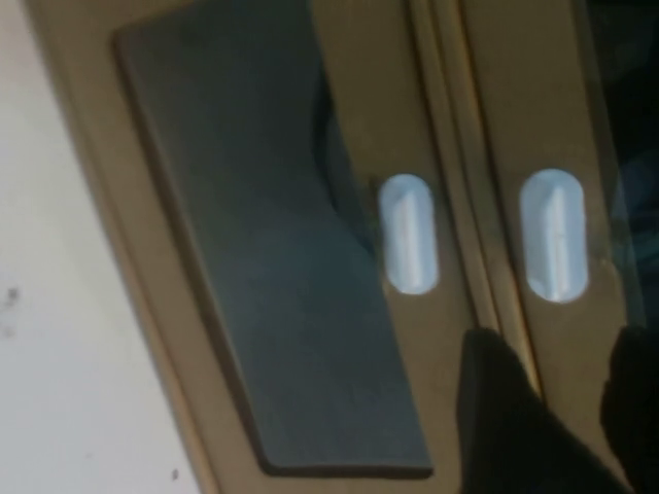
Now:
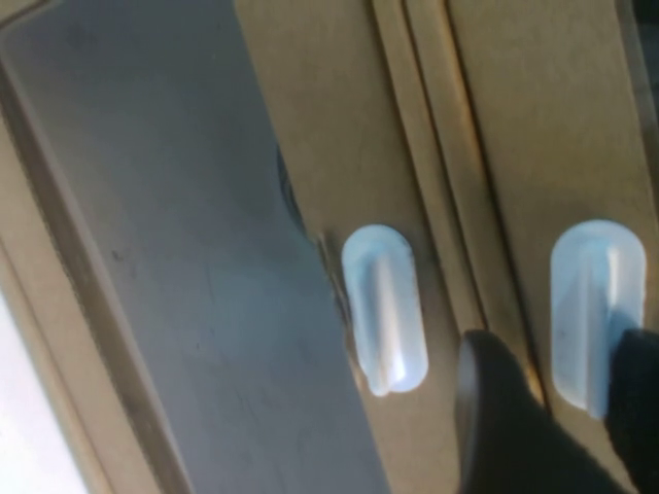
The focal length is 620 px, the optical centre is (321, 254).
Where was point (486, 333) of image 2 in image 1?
on the gripper
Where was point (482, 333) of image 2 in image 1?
on the gripper
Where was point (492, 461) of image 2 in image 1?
on the gripper
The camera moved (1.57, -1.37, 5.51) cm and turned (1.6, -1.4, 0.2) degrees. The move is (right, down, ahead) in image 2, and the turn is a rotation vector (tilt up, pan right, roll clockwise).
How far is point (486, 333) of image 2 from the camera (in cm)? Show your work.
Same point in image 1: it moves with the camera, so can't triangulate
Estimated depth ≈ 11.1 cm
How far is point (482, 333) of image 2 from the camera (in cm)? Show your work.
Same point in image 1: it moves with the camera, so can't triangulate
Estimated depth ≈ 11.0 cm
